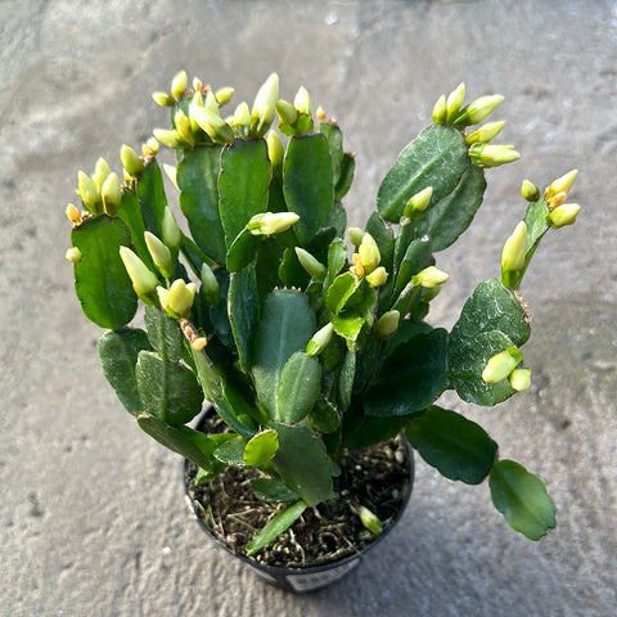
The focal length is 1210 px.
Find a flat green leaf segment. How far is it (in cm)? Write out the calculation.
Pixel: (279, 342)
Edge pixels: (262, 405), (292, 291)
Span in pixels = sqrt((292 - 262)**2 + (405 - 291)**2) = 118 px
Physical span ~ 4.4 cm
Distance = focal length * physical span / span in pixels = 1210 * 4.4 / 118 = 45.1 cm
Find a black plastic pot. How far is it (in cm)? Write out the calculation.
Pixel: (301, 573)
Edge pixels: (221, 548), (393, 527)
Span in pixels = sqrt((393 - 221)**2 + (548 - 527)**2) = 173 px
Physical span ~ 8.1 cm
Distance = focal length * physical span / span in pixels = 1210 * 8.1 / 173 = 56.7 cm
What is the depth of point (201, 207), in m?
0.468
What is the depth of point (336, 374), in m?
0.464
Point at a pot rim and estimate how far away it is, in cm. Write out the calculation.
Pixel: (307, 568)
Edge pixels: (210, 537), (400, 517)
Span in pixels = sqrt((400 - 210)**2 + (537 - 517)**2) = 191 px
Physical span ~ 8.3 cm
Distance = focal length * physical span / span in pixels = 1210 * 8.3 / 191 = 52.6 cm
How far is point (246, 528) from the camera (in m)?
0.542
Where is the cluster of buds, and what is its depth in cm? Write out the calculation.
Pixel: (473, 117)
Edge pixels: (444, 94), (508, 162)
Span in pixels = sqrt((508 - 444)**2 + (162 - 94)**2) = 93 px
Physical span ~ 3.6 cm
Distance = focal length * physical span / span in pixels = 1210 * 3.6 / 93 = 46.8 cm
